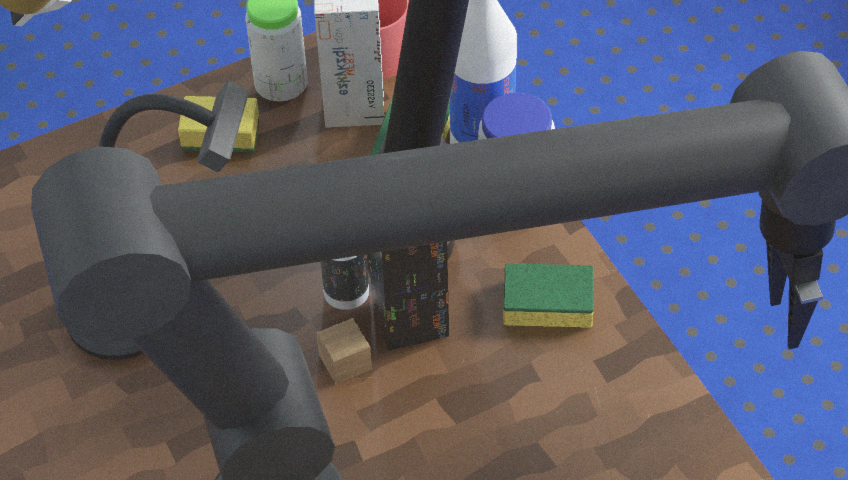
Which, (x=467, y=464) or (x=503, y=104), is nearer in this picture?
(x=467, y=464)

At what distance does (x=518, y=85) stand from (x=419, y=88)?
159.1 centimetres

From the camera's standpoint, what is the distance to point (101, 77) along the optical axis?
3.531m

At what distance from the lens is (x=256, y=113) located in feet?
7.450

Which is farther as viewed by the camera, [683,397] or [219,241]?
[683,397]

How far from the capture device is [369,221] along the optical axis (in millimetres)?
1575

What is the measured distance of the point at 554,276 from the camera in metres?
2.095

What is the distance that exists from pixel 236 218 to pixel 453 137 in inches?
28.02

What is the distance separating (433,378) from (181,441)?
0.908 ft

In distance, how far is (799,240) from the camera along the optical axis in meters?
1.798

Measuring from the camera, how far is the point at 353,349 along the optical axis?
2.026 meters

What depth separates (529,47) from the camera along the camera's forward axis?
11.659 feet

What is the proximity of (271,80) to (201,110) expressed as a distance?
1.530 feet

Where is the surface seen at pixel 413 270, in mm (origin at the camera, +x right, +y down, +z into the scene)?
(-11, 32, 1980)

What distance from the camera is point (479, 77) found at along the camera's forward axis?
211.2 cm

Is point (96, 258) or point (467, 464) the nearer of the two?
point (96, 258)

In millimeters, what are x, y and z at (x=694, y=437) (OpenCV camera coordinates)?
(284, 207, 1998)
